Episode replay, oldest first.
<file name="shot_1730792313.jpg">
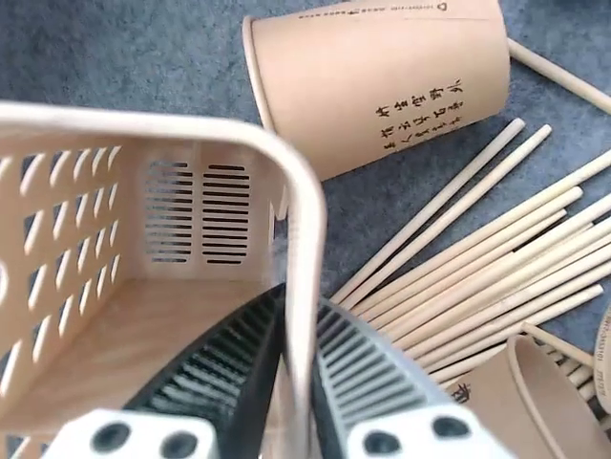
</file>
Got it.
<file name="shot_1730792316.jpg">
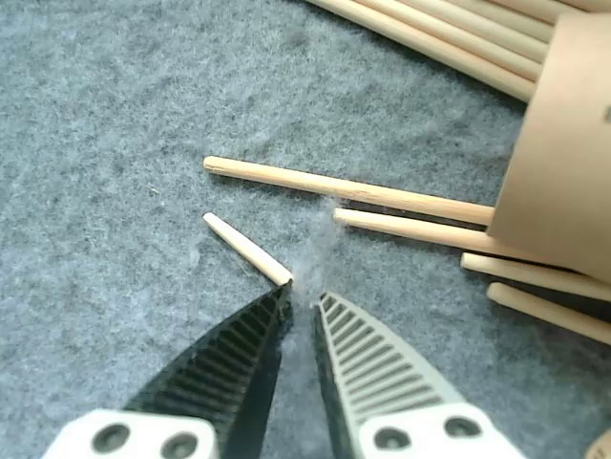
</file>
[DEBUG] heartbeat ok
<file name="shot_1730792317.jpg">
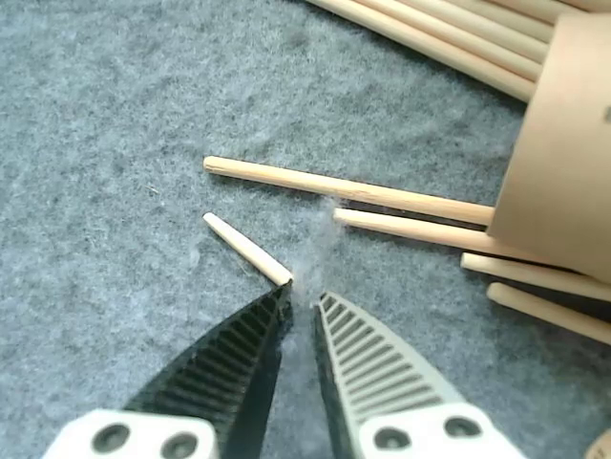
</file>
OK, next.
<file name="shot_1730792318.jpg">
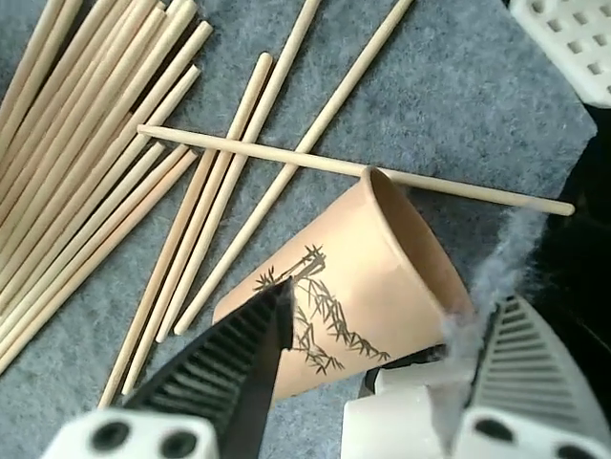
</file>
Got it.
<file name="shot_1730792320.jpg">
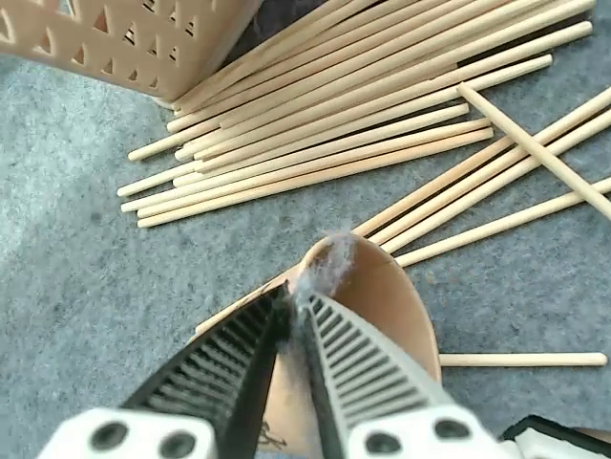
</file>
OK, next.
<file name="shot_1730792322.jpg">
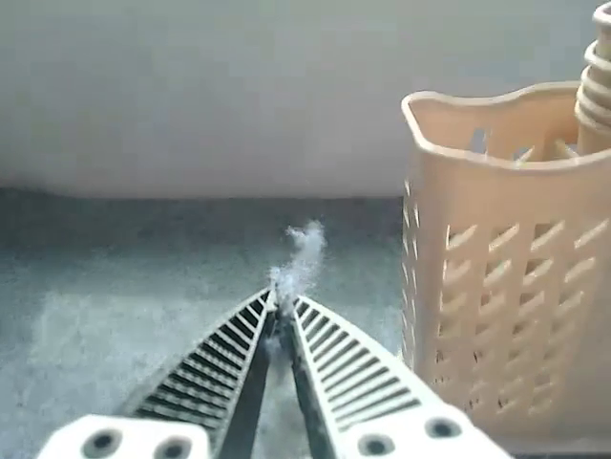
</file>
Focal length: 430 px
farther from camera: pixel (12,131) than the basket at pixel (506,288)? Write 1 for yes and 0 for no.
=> 1
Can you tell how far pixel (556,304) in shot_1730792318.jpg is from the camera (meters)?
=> 0.19m
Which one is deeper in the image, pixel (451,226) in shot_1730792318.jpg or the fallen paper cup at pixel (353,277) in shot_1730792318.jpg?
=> Pixel (451,226) in shot_1730792318.jpg
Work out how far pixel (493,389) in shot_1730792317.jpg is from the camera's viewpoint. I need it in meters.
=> 0.13m
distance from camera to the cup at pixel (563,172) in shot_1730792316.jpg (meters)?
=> 0.08m
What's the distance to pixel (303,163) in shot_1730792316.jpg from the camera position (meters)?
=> 0.15m
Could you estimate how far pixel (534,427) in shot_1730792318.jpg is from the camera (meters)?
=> 0.07m
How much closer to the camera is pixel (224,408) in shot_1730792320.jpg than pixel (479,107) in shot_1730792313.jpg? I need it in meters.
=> 0.07m
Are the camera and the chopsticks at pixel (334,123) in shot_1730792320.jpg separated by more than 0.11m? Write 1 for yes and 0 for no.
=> 1
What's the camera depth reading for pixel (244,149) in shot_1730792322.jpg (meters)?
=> 0.47m
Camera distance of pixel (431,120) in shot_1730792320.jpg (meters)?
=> 0.20m
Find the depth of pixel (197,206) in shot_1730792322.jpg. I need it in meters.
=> 0.52m
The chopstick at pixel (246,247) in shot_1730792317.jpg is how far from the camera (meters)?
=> 0.14m
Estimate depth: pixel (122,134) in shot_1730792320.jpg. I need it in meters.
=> 0.25m
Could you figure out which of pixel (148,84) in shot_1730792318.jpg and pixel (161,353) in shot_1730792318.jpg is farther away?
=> Pixel (161,353) in shot_1730792318.jpg
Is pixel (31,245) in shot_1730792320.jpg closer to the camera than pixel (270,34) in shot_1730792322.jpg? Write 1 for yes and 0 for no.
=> 1
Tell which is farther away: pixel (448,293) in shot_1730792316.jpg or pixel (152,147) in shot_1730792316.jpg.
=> Pixel (152,147) in shot_1730792316.jpg
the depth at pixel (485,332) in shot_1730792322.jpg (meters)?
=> 0.19m
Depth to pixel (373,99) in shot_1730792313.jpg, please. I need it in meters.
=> 0.15m
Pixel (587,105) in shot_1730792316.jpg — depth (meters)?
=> 0.08m
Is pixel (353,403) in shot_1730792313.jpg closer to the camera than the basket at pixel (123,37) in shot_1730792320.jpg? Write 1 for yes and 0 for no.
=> 1
